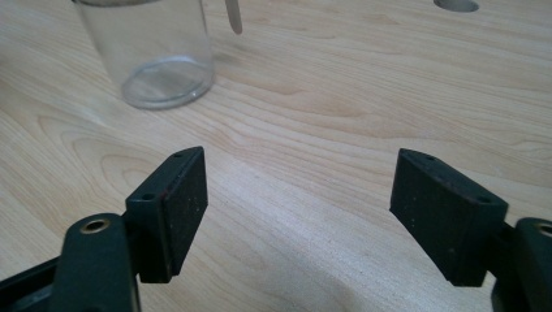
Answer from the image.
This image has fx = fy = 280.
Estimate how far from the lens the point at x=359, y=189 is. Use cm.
16.2 centimetres.
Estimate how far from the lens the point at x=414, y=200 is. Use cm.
8.8 centimetres.
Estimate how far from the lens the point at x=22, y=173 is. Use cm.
17.1 centimetres.
